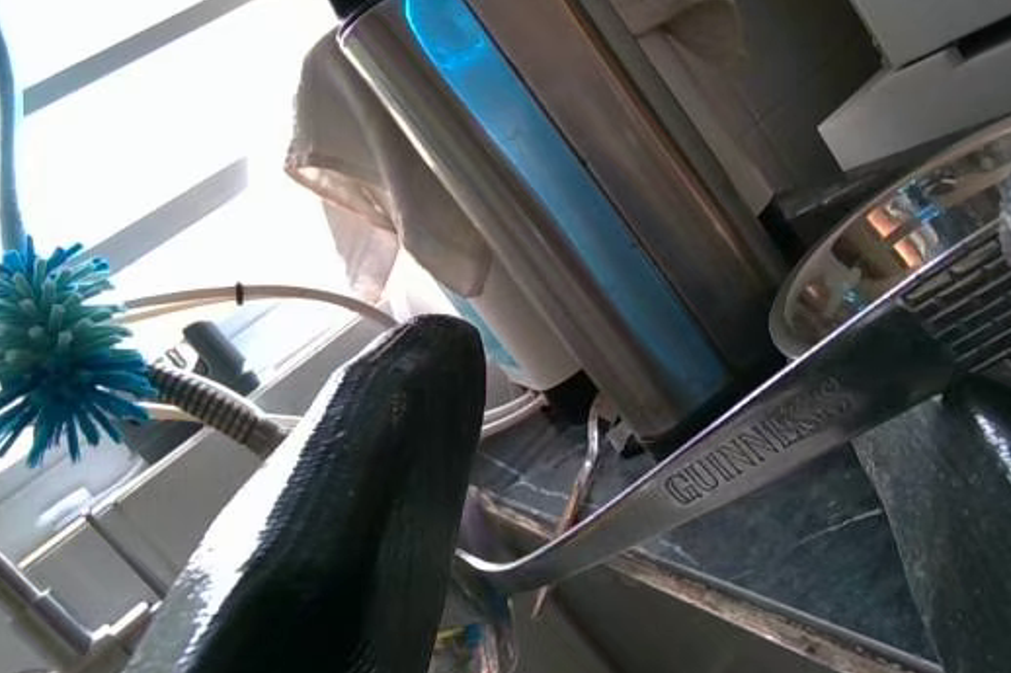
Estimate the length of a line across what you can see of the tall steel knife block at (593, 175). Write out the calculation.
Actual span ≈ 10.8 cm
Edges: (492, 245), (684, 114)
Span in pixels = √((684 - 492)² + (245 - 114)²) = 232 px
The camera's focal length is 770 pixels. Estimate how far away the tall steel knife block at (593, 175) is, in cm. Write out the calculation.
Distance from the camera = focal length · actual span / span in pixels = 770 · 10.8 / 232 = 35.8 cm
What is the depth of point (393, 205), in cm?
41.2
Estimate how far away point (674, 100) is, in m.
0.363
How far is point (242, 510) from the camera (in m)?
0.060
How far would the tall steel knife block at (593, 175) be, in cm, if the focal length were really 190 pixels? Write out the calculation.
Distance from the camera = focal length · actual span / span in pixels = 190 · 10.8 / 232 = 8.8 cm
